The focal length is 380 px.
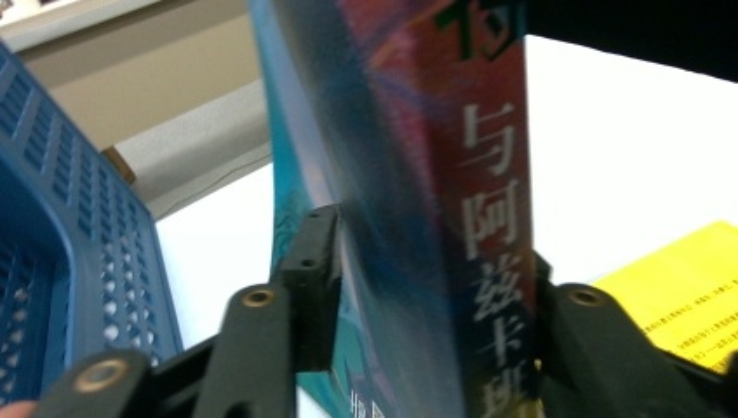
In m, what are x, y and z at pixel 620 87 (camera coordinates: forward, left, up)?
(0.330, -0.222, 0.107)

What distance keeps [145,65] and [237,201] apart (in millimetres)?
1192

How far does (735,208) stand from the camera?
22.0 centimetres

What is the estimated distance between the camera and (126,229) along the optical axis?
263 mm

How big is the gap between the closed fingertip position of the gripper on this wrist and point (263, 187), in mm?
251

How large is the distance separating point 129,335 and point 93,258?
0.147 ft

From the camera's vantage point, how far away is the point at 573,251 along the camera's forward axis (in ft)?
0.731

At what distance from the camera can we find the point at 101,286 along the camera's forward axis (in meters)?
0.184

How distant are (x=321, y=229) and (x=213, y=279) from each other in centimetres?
21.2

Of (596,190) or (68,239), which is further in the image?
(596,190)

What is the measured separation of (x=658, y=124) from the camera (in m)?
0.285

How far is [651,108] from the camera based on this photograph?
0.300 meters

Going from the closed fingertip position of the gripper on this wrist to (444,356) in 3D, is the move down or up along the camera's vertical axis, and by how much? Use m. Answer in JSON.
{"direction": "down", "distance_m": 0.019}

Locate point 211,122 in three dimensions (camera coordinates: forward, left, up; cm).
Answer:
(206.3, 86.1, 47.5)

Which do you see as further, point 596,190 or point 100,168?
point 100,168

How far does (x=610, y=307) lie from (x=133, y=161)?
224.9 centimetres

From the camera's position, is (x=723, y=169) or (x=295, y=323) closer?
(x=295, y=323)

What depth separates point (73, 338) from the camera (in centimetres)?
14.1

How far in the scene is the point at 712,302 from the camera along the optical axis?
6.61 inches

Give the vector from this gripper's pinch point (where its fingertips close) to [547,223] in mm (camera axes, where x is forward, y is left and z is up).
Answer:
(128, -105, -2)

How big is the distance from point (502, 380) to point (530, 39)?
472mm

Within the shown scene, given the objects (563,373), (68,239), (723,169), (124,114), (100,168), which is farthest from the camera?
(124,114)

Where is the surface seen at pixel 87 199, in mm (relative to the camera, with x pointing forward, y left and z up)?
(230, 173, 6)

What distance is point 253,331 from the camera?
6.1 cm

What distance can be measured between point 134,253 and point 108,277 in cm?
5.5

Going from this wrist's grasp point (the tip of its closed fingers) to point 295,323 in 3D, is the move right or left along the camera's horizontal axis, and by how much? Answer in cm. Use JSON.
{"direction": "left", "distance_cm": 2.3}

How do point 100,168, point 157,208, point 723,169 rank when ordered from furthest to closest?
point 157,208, point 100,168, point 723,169
